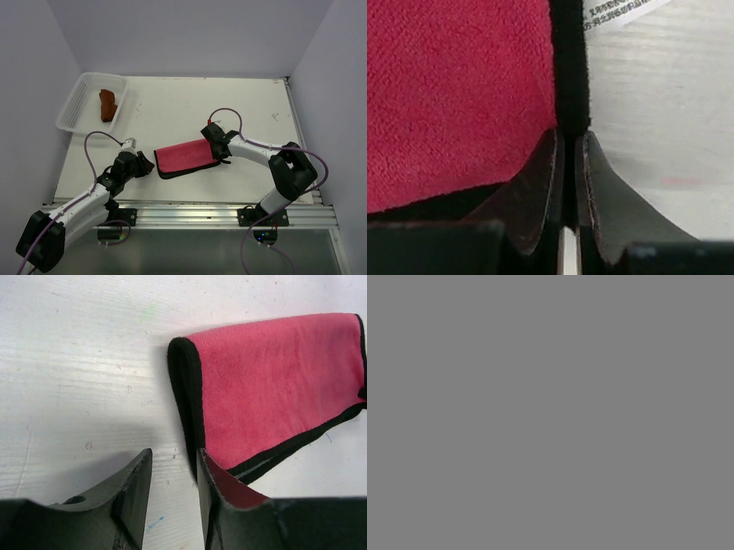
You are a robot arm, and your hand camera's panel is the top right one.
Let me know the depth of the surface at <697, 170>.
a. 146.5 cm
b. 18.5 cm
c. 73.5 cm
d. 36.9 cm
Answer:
b
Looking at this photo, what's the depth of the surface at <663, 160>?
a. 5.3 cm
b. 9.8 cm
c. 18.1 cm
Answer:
c
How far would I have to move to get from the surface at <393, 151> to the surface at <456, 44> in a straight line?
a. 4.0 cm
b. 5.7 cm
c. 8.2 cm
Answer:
a
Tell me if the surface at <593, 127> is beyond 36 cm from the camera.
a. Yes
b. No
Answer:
b
